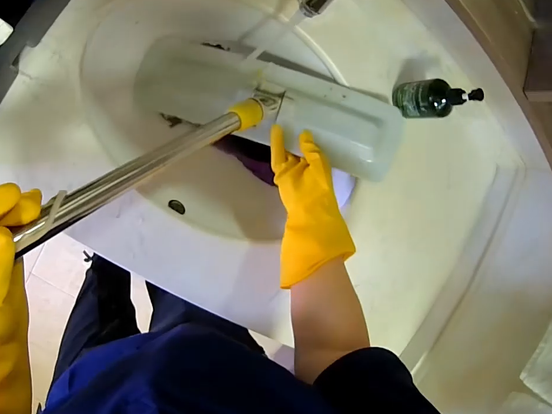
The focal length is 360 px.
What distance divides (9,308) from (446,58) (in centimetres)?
69.9

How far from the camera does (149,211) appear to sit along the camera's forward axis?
48.0 cm

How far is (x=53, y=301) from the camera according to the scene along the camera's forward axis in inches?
42.65

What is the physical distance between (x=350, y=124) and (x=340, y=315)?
11.30 inches

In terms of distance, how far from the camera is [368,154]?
1.799ft

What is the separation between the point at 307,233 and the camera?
0.471 metres

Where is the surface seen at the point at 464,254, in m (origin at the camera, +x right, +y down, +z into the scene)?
(0.421, 0.106, 0.716)

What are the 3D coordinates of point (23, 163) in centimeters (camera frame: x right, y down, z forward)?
(-33.6, -5.6, 39.7)

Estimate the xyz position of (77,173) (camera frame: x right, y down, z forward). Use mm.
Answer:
(-267, -45, 435)

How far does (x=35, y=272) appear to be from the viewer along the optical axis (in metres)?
1.076

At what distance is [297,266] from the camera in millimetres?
457

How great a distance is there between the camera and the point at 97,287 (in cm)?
73.0

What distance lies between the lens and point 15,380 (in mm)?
223

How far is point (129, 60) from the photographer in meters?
0.513
